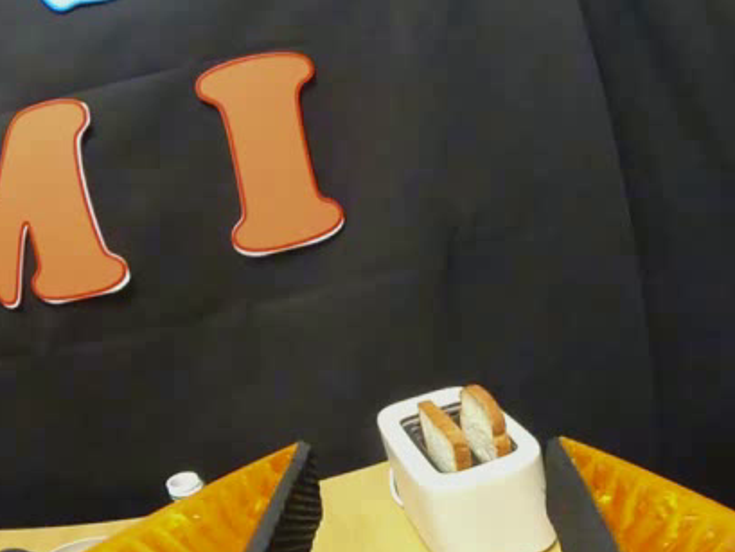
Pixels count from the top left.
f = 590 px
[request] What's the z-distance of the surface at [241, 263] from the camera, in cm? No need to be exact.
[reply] Close to 82cm.
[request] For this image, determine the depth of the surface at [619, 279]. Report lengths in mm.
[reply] Estimated at 942mm.
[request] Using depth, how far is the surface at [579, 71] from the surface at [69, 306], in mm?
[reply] ~930mm
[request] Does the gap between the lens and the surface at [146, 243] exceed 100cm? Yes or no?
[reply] no
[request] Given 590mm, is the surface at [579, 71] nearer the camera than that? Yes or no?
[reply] no
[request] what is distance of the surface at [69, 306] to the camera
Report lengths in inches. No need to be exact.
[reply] Its depth is about 31in.
